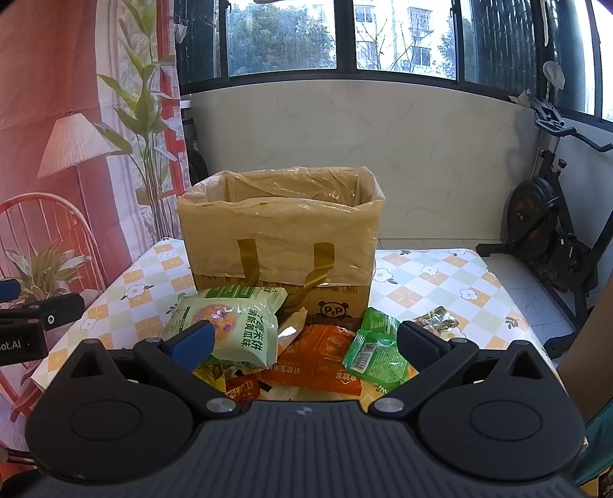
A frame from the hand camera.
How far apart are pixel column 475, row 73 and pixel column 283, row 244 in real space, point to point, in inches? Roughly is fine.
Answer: ~73 in
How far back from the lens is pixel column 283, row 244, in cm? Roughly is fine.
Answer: ~40 cm
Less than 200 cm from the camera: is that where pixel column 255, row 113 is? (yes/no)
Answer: Yes
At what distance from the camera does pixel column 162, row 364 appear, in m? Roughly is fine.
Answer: ~0.07 m
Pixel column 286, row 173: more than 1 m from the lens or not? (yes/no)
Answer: No
